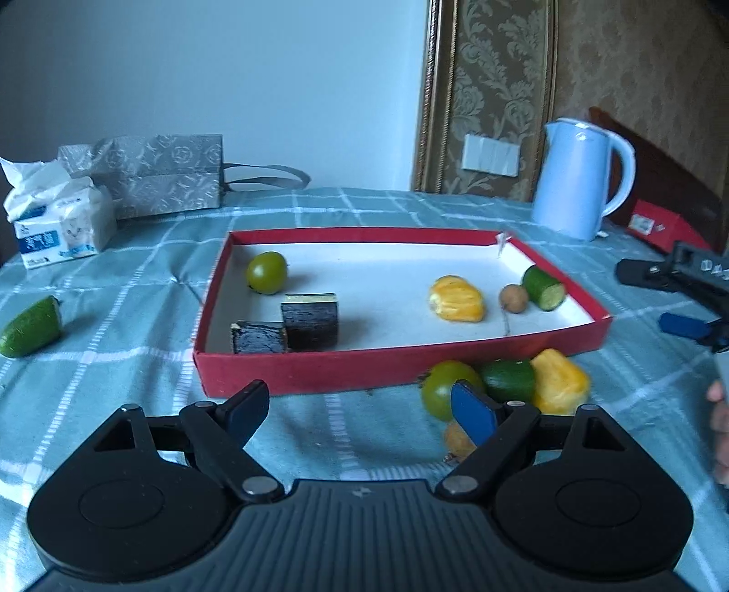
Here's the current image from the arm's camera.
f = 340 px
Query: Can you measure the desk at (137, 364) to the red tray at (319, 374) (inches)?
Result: 5.0
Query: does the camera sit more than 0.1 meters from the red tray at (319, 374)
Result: yes
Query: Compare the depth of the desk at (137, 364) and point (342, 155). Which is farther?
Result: point (342, 155)
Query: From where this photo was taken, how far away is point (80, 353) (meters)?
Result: 0.189
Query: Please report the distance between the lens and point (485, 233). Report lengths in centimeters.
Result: 38.3
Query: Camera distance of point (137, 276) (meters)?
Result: 0.290
